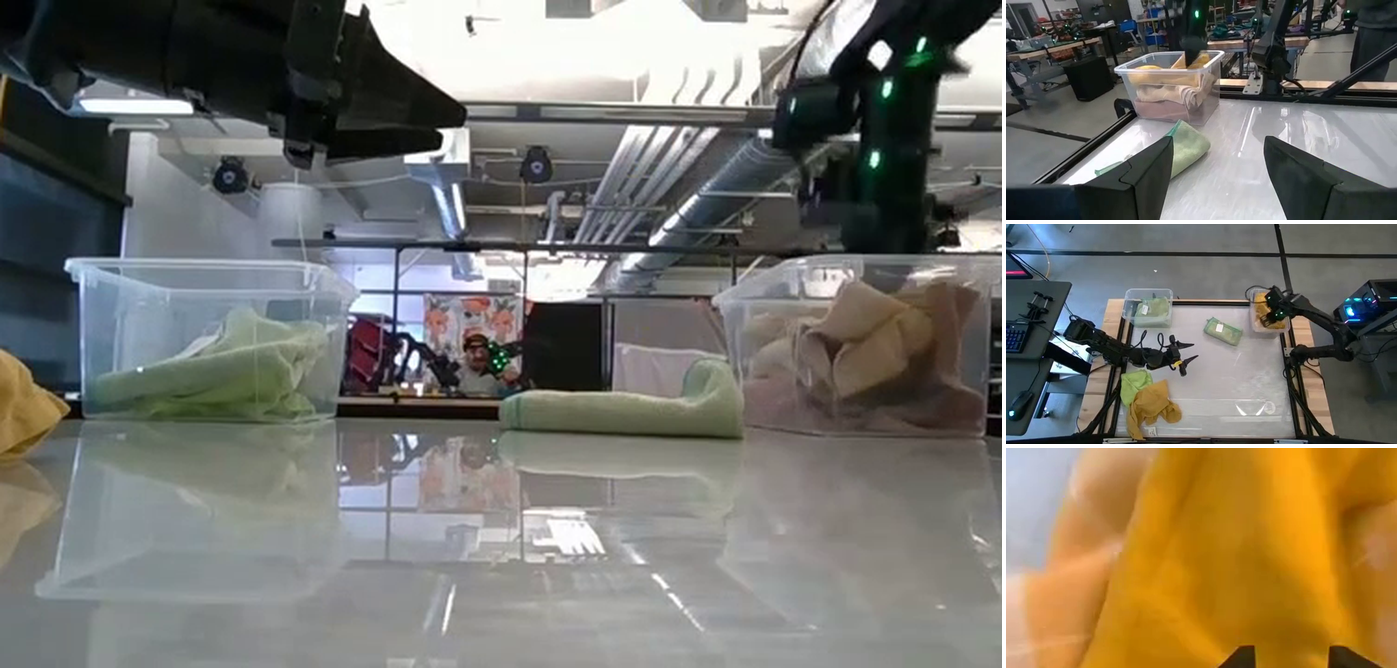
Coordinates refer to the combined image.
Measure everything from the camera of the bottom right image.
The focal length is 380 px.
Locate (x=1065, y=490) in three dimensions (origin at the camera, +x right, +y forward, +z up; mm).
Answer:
(-76, 238, 37)

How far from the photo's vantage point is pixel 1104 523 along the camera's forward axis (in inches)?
7.12

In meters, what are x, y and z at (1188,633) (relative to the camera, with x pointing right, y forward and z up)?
(-0.005, 0.160, -0.032)

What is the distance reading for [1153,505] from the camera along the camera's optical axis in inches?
6.37

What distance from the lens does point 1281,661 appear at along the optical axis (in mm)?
155

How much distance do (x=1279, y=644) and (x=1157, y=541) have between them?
66mm

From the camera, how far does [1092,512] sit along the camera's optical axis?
0.180 metres

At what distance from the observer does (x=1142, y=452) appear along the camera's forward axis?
0.180 meters

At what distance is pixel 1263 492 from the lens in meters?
0.156

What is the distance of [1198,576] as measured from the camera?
6.50 inches

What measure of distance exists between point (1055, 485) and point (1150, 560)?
0.105m

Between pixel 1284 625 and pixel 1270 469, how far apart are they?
64 millimetres

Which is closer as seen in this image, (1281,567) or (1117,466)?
(1281,567)

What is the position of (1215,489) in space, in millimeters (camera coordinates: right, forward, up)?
(7, 163, 28)

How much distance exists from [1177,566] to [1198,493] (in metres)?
0.032

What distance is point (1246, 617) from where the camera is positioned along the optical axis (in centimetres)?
16.0

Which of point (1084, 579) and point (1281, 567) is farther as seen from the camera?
point (1084, 579)

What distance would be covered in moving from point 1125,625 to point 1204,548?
0.045 metres

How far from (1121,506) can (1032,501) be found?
82 mm

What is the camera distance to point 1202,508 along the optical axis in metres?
0.165
